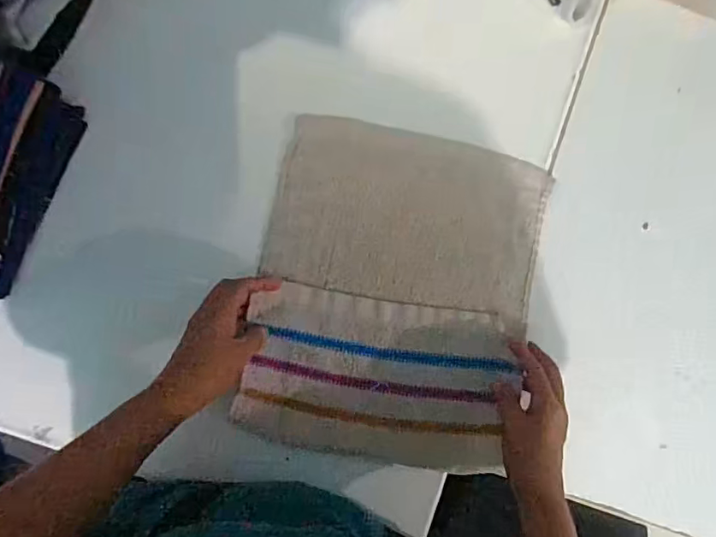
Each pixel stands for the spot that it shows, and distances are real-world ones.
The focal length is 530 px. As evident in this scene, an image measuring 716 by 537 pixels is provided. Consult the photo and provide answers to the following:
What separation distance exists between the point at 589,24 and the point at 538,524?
49.5 cm

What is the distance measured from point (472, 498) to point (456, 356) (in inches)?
5.48

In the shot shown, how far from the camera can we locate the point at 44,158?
50.8 cm

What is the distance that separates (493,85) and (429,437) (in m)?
0.36

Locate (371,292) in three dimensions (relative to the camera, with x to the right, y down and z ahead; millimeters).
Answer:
(15, 24, 518)

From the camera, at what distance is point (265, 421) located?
48.9 centimetres

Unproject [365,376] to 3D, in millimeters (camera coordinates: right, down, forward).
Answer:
(9, 107, 508)

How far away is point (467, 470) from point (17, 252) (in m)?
0.47

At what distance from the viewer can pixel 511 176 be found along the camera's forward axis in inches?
20.97

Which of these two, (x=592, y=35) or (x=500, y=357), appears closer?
(x=500, y=357)

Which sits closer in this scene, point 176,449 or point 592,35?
point 176,449

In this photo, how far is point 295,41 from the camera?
55.6 cm

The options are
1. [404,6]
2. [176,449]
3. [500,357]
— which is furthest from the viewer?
[404,6]

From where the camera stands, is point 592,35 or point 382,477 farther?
point 592,35

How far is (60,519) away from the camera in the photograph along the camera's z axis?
0.33 m

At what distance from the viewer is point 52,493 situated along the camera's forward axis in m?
0.34

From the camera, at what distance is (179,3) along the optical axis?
1.780 ft

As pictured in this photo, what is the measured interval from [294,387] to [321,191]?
19.5cm

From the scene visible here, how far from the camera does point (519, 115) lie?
0.54 meters

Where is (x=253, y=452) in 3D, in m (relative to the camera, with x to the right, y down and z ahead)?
(-0.095, 0.171, 0.482)

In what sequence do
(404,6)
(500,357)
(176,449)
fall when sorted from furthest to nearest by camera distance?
1. (404,6)
2. (500,357)
3. (176,449)

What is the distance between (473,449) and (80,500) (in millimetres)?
331

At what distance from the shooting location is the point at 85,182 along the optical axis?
53.8cm
